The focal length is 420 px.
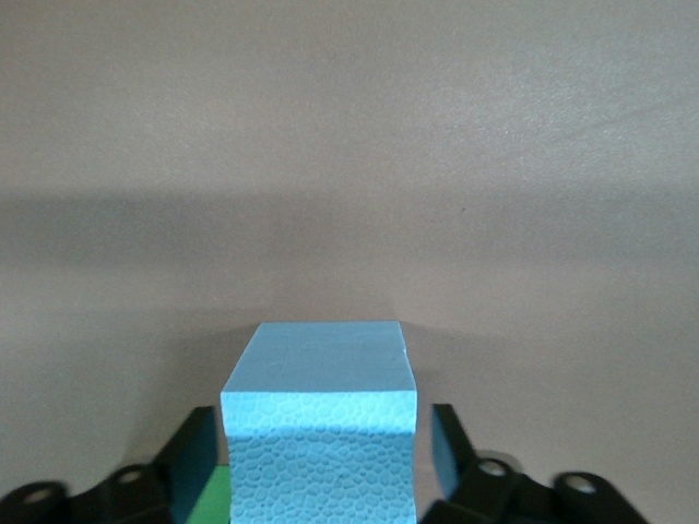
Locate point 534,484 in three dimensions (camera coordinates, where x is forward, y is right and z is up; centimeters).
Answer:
(11.0, 4.8, -5.8)

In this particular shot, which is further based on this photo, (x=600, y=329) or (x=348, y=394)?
(x=600, y=329)

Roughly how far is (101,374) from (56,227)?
0.067m

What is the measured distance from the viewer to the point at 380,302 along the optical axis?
0.587 ft

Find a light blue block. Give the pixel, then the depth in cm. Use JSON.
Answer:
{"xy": [318, 430], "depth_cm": 12.3}

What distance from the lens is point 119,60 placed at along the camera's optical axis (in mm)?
161

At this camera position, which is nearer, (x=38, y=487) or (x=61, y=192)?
(x=38, y=487)

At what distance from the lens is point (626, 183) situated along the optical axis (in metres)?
0.168

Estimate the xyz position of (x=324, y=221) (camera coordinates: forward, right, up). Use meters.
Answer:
(0.172, -0.011, 0.017)

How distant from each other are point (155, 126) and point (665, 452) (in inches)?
10.31

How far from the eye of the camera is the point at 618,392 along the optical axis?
0.608 ft

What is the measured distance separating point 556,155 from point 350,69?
0.287 ft

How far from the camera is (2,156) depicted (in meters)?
0.169

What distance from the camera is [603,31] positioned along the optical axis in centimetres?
15.6

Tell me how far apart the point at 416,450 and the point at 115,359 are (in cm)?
14.1

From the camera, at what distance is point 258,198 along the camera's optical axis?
0.560 ft

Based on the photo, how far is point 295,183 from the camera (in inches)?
6.67

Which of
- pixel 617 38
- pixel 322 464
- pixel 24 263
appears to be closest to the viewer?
pixel 322 464
